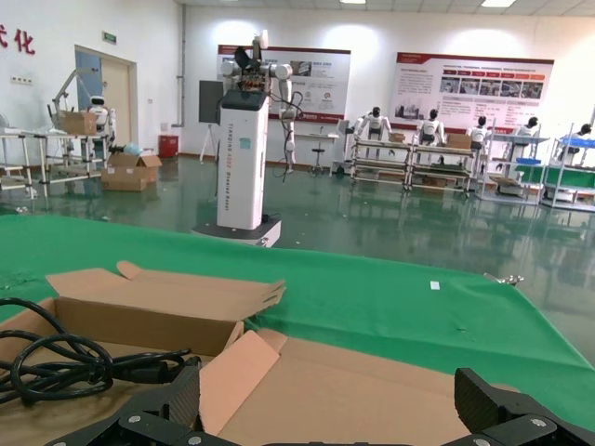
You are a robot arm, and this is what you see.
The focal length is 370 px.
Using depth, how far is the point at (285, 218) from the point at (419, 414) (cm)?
That's roughly 359.8 cm.
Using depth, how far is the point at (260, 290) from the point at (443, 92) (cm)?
That's roughly 649.8 cm.
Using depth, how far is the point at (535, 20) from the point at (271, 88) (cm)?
That's roughly 548.9 cm.
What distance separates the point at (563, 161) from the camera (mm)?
The camera is 5062 mm from the point at (563, 161).
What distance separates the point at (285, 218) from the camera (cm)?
Around 394.1 cm.
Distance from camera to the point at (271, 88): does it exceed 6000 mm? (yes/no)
no
